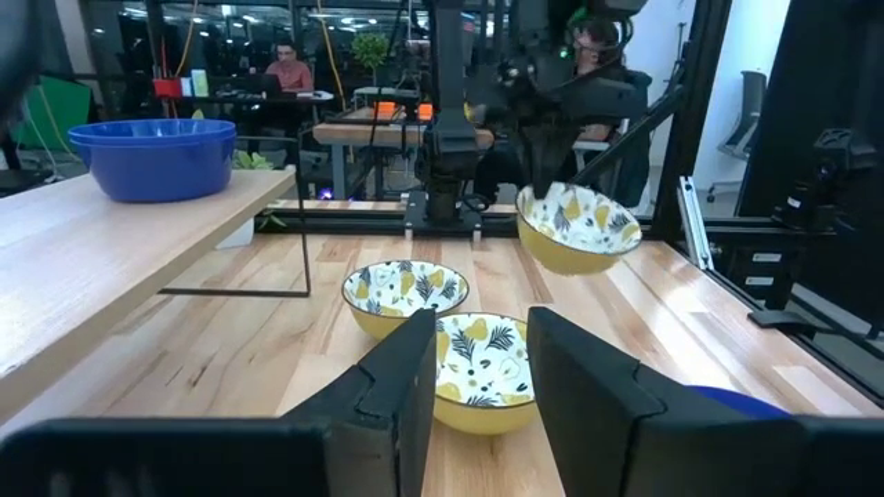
Which horizontal direction in the frame leads the glossy blue mini bowl at (158, 159) to the patterned bowl at (578, 228)?
(A) right
(B) left
(A)
Is the gripper situated to the left of the yellow-sided bowl at (486, 406)?
(A) No
(B) Yes
(B)
To reach the glossy blue mini bowl at (158, 159), which vertical direction in the picture must the yellow-sided bowl at (486, 406) travel?
(A) up
(B) down
(A)
Tell me whether the patterned bowl at (578, 228) has to head closer to the camera or farther from the camera to reach the yellow-sided bowl at (486, 406).
(A) farther
(B) closer
(B)
